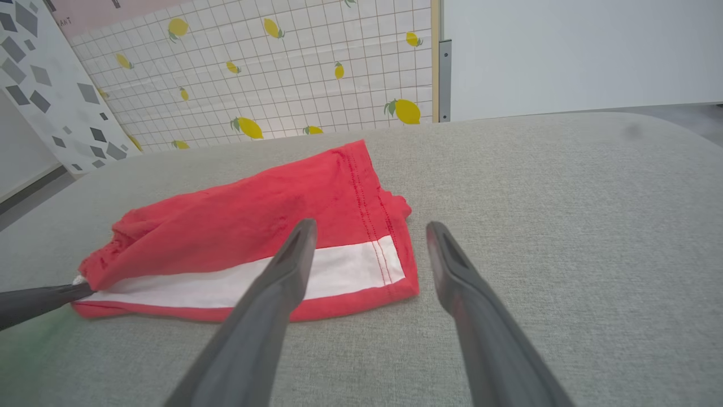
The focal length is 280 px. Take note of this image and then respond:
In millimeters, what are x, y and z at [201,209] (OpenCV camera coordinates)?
(-124, 6, 215)

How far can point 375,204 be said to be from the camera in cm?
24.4

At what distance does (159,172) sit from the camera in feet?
1.45

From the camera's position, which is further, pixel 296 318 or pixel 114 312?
pixel 114 312

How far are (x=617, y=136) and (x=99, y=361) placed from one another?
0.57 metres

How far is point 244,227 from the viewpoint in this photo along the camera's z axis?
8.56 inches

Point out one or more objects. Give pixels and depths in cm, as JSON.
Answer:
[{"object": "tiled lemon-print panel", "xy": [271, 68], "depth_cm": 89.1}]

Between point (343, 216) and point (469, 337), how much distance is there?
174 millimetres

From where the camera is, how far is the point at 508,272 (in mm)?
205

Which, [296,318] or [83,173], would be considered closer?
[296,318]

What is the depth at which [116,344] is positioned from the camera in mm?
216

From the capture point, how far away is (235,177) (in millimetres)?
376

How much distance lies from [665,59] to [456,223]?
3.858ft

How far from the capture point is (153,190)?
0.39 m

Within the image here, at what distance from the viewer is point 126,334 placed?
0.22 meters

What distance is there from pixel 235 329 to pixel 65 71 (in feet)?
4.95

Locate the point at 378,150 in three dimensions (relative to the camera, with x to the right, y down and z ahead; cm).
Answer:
(2.2, -7.1, 38.3)

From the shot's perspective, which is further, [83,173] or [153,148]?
[83,173]
